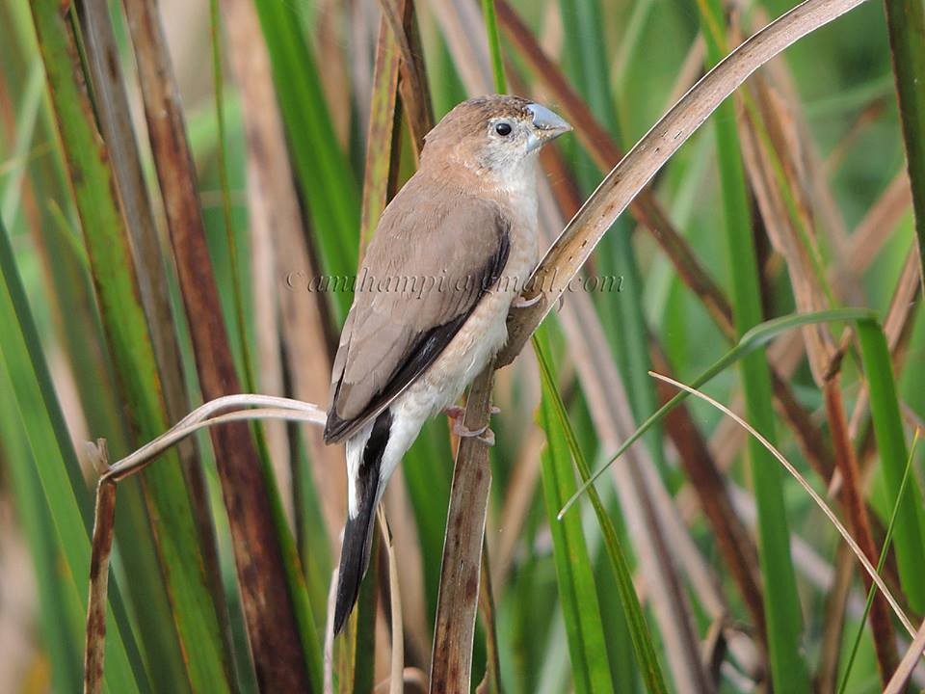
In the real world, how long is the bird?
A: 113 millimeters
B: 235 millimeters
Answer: A
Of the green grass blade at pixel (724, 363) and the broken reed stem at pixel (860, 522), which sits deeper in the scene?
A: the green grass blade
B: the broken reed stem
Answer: B
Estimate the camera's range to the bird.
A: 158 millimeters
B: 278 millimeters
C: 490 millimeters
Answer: B
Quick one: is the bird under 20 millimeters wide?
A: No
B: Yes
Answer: A
